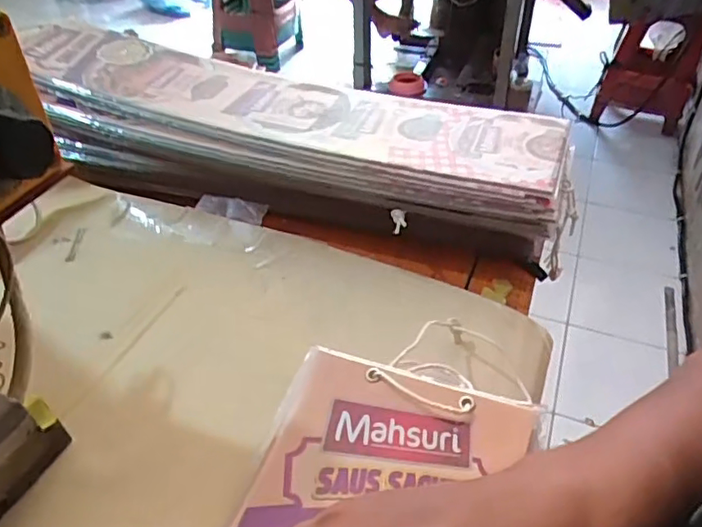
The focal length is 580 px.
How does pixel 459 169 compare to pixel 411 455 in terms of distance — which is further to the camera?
pixel 459 169

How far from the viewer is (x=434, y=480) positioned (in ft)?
0.92

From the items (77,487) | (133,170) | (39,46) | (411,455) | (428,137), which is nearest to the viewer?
(411,455)

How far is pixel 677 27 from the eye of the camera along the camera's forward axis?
2052 mm

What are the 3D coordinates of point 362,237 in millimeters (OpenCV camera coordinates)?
(10, -23, 509)

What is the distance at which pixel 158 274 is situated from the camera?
47.6 centimetres

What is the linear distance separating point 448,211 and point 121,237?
0.917 feet

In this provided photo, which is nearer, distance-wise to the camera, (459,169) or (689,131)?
(459,169)

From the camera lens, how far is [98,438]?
0.36 m

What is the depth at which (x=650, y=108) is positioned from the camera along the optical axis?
223.3cm

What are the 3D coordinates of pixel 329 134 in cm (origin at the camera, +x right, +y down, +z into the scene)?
(-1.8, -11.0, 49.9)

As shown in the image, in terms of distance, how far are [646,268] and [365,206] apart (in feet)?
5.06

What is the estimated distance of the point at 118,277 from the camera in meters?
0.47

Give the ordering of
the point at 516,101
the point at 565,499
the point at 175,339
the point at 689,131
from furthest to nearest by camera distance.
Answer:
the point at 516,101 → the point at 689,131 → the point at 175,339 → the point at 565,499

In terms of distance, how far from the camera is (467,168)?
0.46 m

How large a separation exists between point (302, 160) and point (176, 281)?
0.466ft

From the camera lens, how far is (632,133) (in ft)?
7.48

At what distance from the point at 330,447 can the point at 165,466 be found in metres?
0.11

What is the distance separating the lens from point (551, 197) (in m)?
0.43

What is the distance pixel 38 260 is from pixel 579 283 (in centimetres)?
150.1

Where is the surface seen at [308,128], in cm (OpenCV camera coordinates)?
(-3.8, -12.0, 51.7)

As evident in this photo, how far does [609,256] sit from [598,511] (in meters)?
1.71
